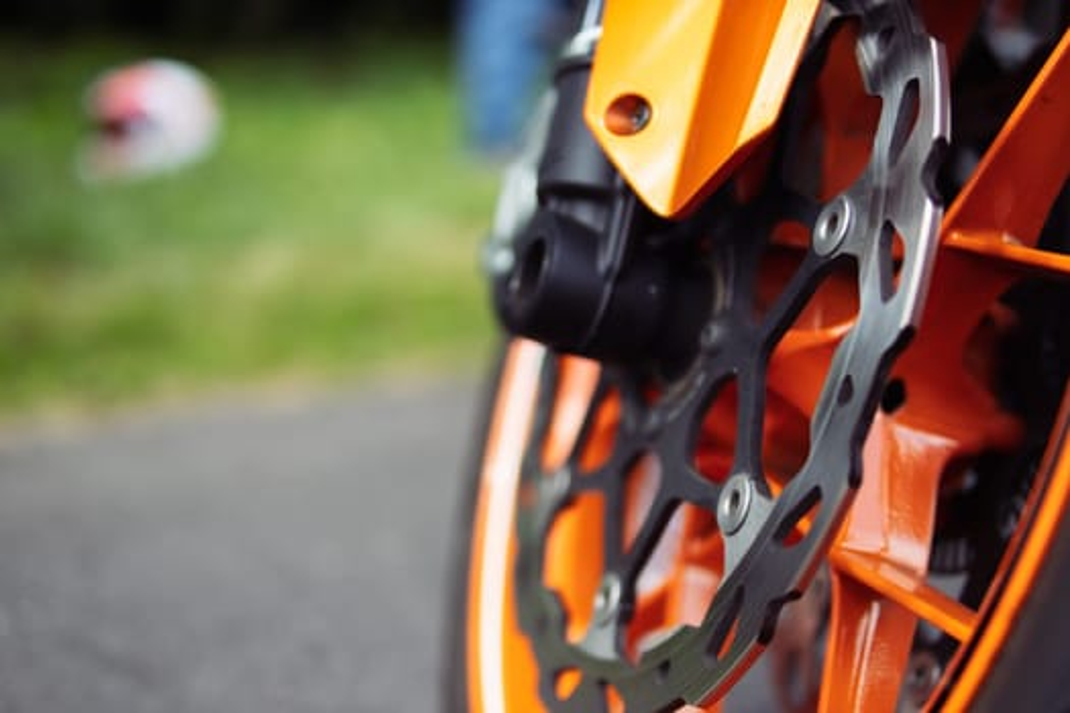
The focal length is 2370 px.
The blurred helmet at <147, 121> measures 0.9 ft across.
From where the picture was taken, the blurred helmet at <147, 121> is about 14.4 ft away.
